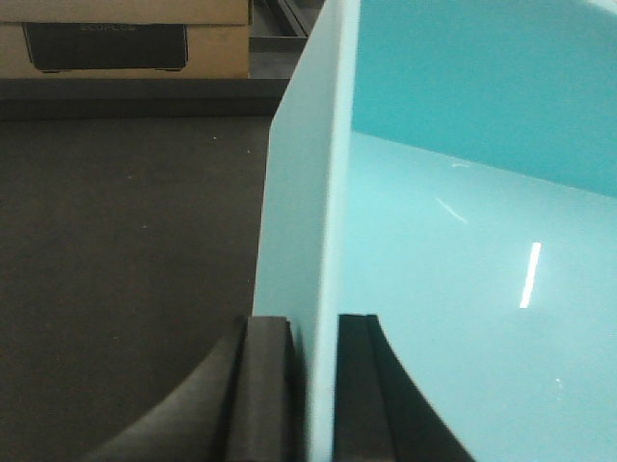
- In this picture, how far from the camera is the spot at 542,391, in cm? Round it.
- It's about 22 centimetres away.
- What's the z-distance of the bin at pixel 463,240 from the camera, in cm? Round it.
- The camera is 23 centimetres from the bin at pixel 463,240.
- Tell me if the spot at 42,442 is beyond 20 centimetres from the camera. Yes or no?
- Yes.
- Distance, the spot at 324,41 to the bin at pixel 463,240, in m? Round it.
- Around 0.13 metres.
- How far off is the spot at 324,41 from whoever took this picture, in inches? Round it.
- I'd estimate 6 inches.
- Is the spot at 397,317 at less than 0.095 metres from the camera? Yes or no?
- No.
